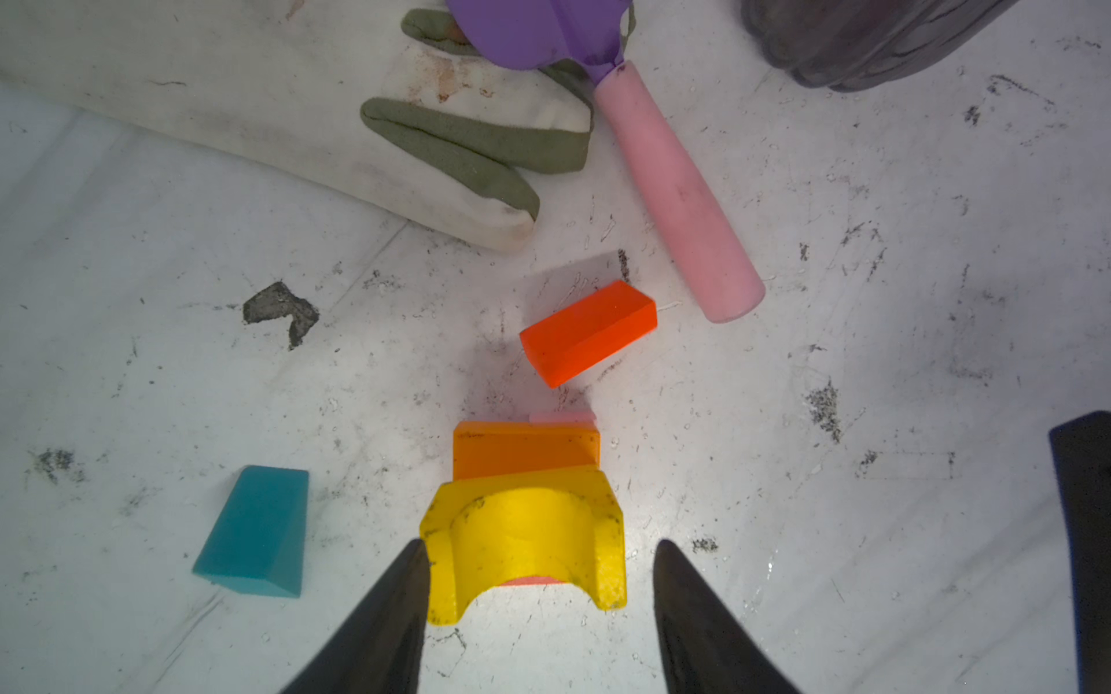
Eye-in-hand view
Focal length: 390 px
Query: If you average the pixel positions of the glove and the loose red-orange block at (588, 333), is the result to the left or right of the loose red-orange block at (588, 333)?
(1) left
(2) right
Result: (1)
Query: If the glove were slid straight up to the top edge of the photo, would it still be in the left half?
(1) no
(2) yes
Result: (2)
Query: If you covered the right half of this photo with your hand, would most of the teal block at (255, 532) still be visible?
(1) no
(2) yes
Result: (2)
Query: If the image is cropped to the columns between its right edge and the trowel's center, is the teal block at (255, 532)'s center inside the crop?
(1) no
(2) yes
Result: (1)
